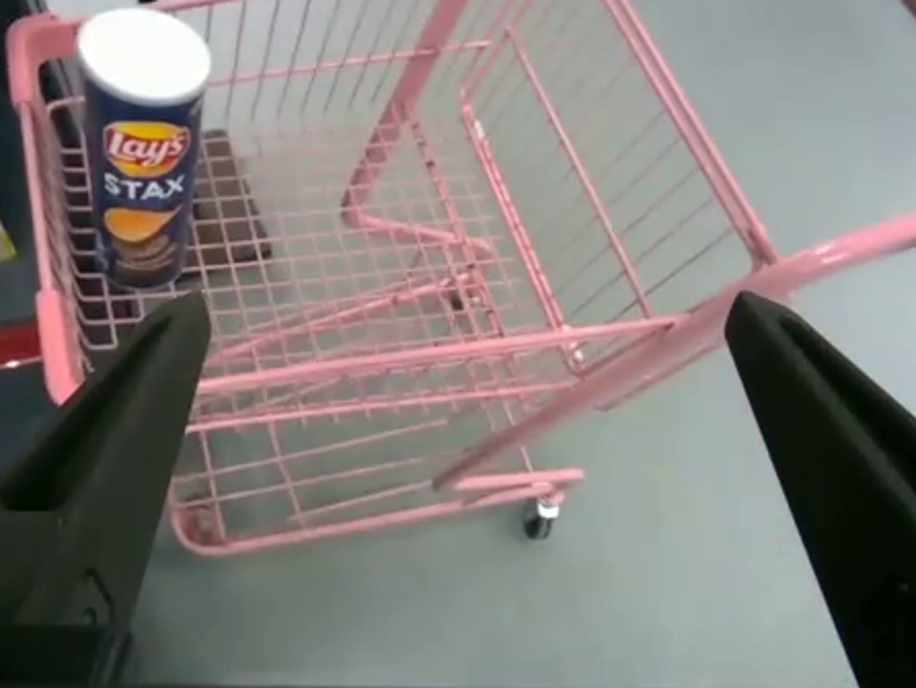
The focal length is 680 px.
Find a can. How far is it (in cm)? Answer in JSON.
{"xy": [142, 52], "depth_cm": 37.4}
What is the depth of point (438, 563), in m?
1.08
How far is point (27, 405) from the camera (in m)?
0.96
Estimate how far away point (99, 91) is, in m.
0.36
